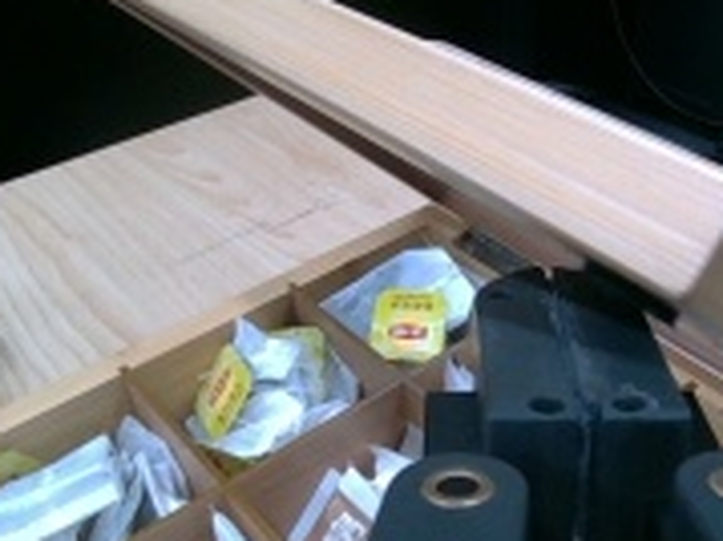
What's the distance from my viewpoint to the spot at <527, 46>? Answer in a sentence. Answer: The distance between the camera and the spot at <527, 46> comes out to 160.5 centimetres.
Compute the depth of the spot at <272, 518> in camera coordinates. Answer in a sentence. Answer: Judging by eye, the spot at <272, 518> is 28.2 centimetres from the camera.
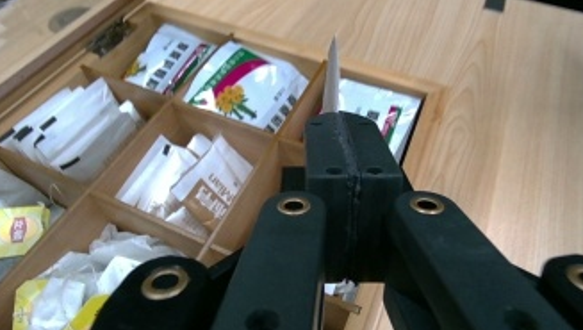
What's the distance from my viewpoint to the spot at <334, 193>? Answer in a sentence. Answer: The distance between the camera and the spot at <334, 193> comes out to 8.6 centimetres.
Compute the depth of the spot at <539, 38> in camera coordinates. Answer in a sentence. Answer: Judging by eye, the spot at <539, 38> is 38.8 centimetres from the camera.
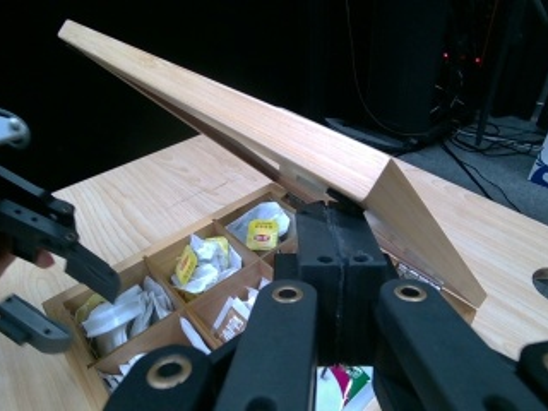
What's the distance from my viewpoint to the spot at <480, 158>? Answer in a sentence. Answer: The distance between the camera and the spot at <480, 158> comes out to 171.7 centimetres.
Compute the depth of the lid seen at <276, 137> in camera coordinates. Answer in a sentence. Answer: Judging by eye, the lid seen at <276, 137> is 9.4 centimetres from the camera.
